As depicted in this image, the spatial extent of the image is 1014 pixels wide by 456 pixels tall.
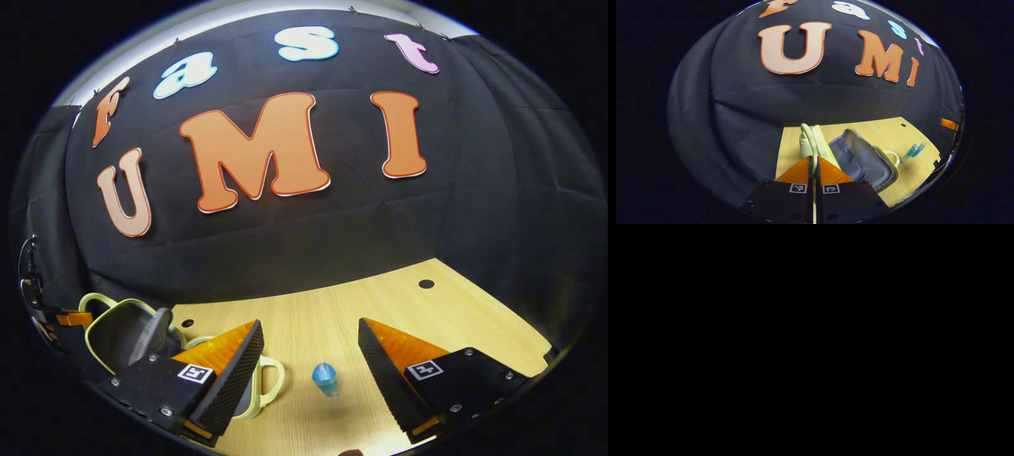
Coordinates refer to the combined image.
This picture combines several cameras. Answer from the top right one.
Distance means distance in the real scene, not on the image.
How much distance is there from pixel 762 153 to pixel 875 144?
74.6cm

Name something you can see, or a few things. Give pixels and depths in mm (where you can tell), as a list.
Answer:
- table (886, 130): 601 mm
- small suitcase (865, 158)

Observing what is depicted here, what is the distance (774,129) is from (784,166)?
0.296 metres

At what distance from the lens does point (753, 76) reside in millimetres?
385

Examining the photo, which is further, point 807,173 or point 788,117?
point 788,117

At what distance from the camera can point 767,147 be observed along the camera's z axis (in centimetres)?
59.5

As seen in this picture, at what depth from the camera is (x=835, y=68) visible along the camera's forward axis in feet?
1.430

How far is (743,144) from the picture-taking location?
49.7 centimetres

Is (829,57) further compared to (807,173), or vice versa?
(829,57)

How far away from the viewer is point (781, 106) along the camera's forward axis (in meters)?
0.531

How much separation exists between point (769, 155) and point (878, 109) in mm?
898

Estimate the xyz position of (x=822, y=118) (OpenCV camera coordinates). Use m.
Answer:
(0.047, 0.034, 0.630)

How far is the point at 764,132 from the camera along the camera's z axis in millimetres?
574

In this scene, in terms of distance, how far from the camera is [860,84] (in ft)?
1.667

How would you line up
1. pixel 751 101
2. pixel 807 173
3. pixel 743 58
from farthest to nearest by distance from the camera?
1. pixel 751 101
2. pixel 743 58
3. pixel 807 173

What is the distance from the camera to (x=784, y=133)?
0.610 metres

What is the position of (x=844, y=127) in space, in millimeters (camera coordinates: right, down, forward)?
(204, 104, 655)

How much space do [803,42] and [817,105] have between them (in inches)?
15.41
